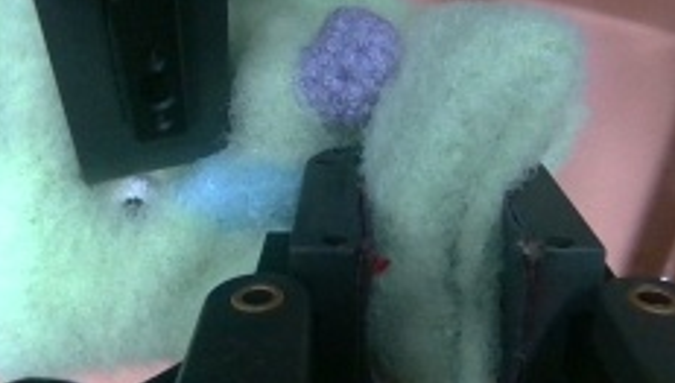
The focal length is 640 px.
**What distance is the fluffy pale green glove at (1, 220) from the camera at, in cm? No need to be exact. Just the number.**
9

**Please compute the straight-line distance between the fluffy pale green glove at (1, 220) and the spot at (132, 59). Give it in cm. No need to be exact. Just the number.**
3

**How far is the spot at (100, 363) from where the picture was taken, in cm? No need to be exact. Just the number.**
9

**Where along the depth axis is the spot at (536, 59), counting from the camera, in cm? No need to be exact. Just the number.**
9

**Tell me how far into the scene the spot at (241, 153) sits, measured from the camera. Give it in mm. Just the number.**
97

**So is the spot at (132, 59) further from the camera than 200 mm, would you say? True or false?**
False

